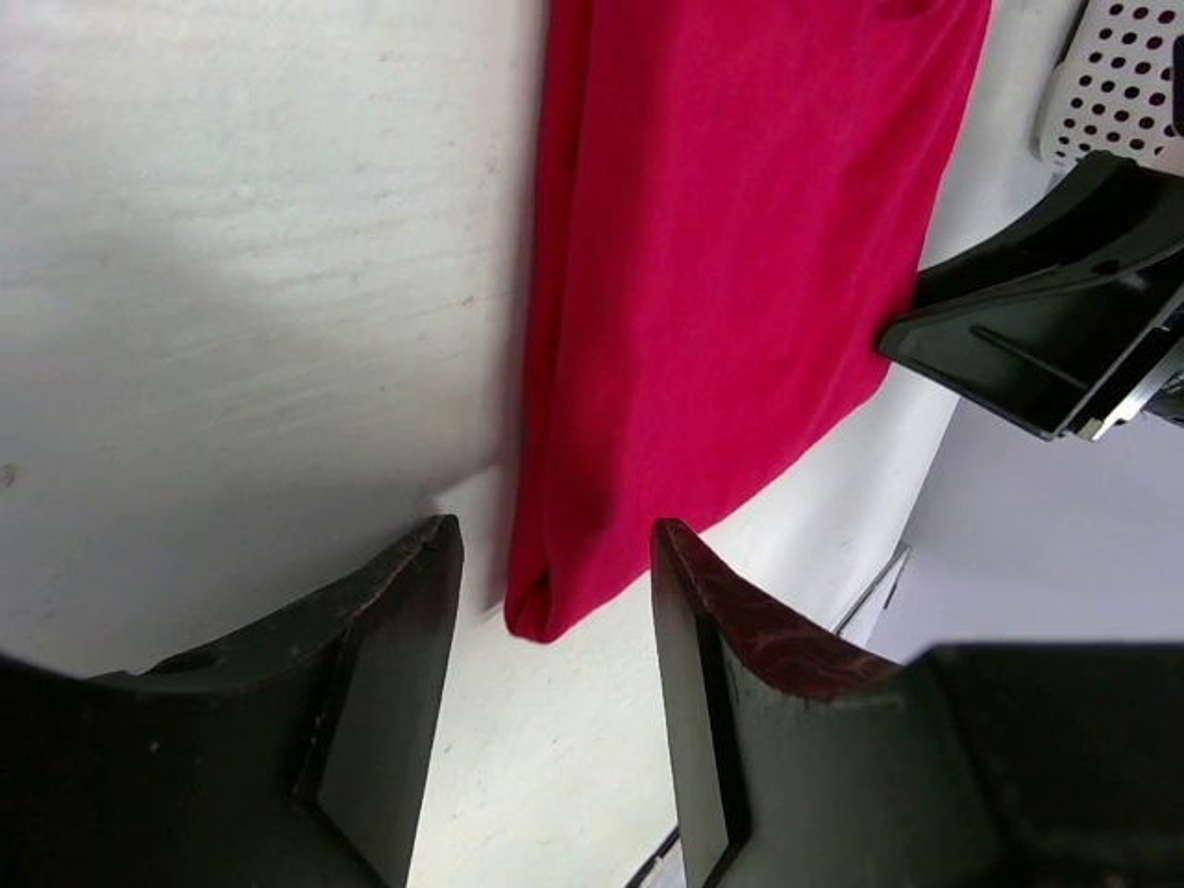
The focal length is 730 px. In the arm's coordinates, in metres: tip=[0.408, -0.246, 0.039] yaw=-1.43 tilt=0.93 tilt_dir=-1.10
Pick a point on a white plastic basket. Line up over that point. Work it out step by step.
White plastic basket: at (1107, 100)
Going straight down, the gripper lands at: (489, 498)
Offset right in the picture ~ 0.429 m
Offset up in the picture ~ 0.027 m
Picture right, in the arm's axes = (cos(yaw), sin(yaw)) = (cos(-1.43), sin(-1.43)) = (0.140, -0.990)
Picture up, in the arm's axes = (-sin(yaw), cos(yaw)) = (0.990, 0.140)
Move = offset right * picture right + offset up * picture up = 0.429 * (0.140, -0.990) + 0.027 * (0.990, 0.140) = (0.087, -0.421) m
New position = tip + move = (0.408, -0.246) + (0.087, -0.421) = (0.495, -0.667) m
Distance to move = sqrt(0.087**2 + (-0.421)**2) = 0.430 m
Lined up to begin with (within 0.02 m)? 0.430 >= 0.02, so no
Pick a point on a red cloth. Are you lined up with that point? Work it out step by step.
Red cloth: at (746, 152)
Going straight down, the gripper lands at: (489, 498)
Offset right in the picture ~ 0.069 m
Offset up in the picture ~ 0.062 m
Picture right, in the arm's axes = (cos(yaw), sin(yaw)) = (cos(-1.43), sin(-1.43)) = (0.140, -0.990)
Picture up, in the arm's axes = (-sin(yaw), cos(yaw)) = (0.990, 0.140)
Move = offset right * picture right + offset up * picture up = 0.069 * (0.140, -0.990) + 0.062 * (0.990, 0.140) = (0.071, -0.060) m
New position = tip + move = (0.408, -0.246) + (0.071, -0.060) = (0.479, -0.306) m
Distance to move = sqrt(0.071**2 + (-0.060)**2) = 0.093 m
Lined up (within 0.02 m)? 0.093 >= 0.02, so no
